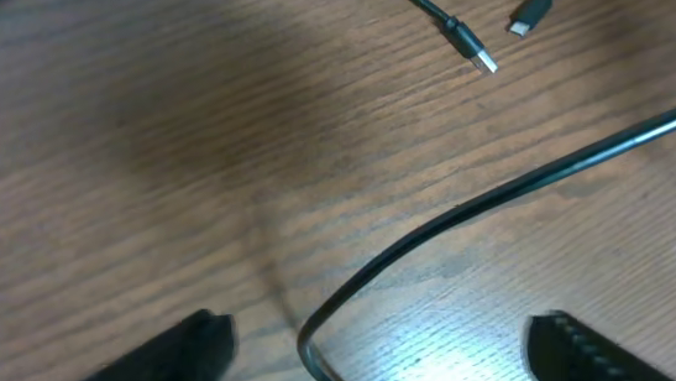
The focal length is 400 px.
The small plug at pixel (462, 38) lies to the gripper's right.
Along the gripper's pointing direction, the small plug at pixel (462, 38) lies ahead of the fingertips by 0.153 metres.
